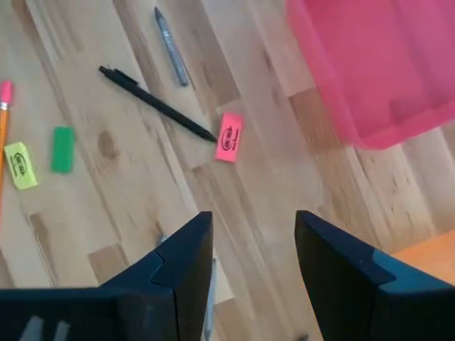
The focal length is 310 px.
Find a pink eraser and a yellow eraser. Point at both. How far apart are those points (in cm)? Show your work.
Pink eraser: at (229, 135), depth ≈ 31.9 cm
Yellow eraser: at (19, 163), depth ≈ 32.9 cm
Offset across the image ≈ 22.9 cm
Depth offset = 32.9 − 31.9 = 1.0 cm
Straight-line distance = √(offset across the image² + depth offset²) = √(22.9² + 1.0²) = 22.9 cm
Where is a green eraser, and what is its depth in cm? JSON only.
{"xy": [63, 150], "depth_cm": 32.7}
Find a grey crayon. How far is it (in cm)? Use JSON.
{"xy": [172, 46], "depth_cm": 32.0}
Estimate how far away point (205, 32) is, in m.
0.322
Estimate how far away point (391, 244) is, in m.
0.322
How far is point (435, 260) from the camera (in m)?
0.319
